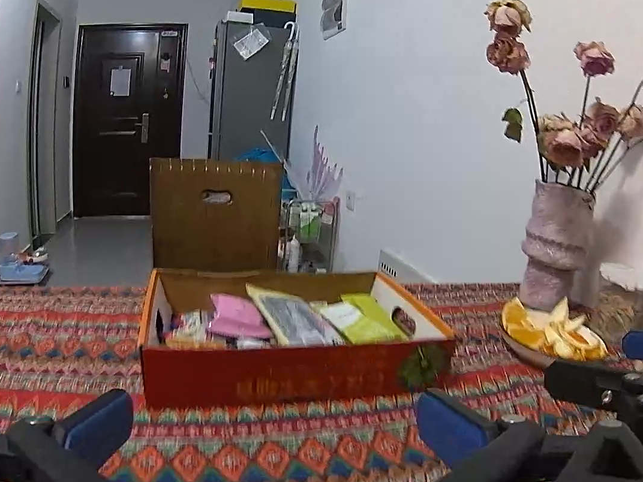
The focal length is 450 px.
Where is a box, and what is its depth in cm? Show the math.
Position in the image: (214, 212)
Endpoints: (151, 212), (279, 219)
Apparent span = √((279 − 151)² + (219 − 212)²) = 128 px
Real span ≈ 36.9 cm
Distance from the camera = focal length × real span / apparent span = 450 × 36.9 / 128 = 129.7 cm
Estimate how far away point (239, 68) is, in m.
2.800
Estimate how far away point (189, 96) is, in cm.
434.9
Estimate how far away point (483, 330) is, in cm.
63.7
